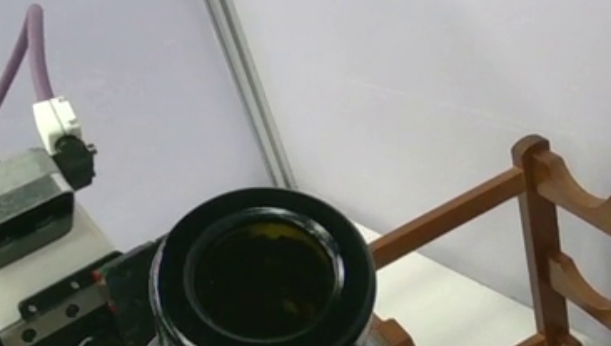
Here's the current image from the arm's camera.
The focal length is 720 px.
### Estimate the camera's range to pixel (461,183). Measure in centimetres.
~84.5 cm

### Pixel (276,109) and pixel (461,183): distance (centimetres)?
~37.0 cm

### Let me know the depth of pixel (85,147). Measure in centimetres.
~28.5 cm

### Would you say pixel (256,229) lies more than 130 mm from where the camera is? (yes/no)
no

